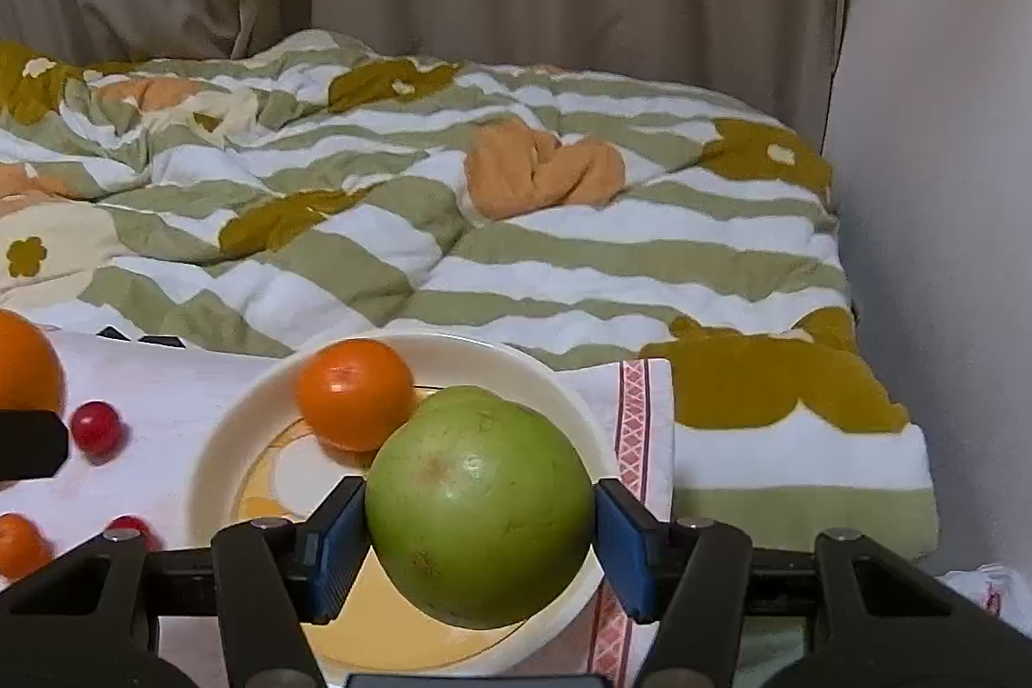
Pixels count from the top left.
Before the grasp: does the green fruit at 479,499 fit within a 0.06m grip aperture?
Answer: Yes
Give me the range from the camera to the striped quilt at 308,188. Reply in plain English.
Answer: Estimated at 0.913m.
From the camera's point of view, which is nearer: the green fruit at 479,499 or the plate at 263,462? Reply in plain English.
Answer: The green fruit sits closer.
